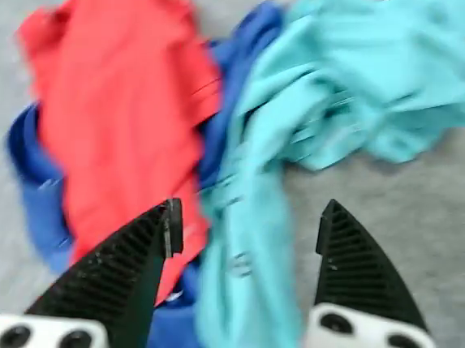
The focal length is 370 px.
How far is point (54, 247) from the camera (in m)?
0.255
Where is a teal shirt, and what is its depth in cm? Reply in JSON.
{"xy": [361, 72], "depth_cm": 22.6}
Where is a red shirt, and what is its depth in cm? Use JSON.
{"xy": [114, 92], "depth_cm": 24.1}
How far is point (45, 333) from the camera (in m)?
0.072
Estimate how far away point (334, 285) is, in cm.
8.9
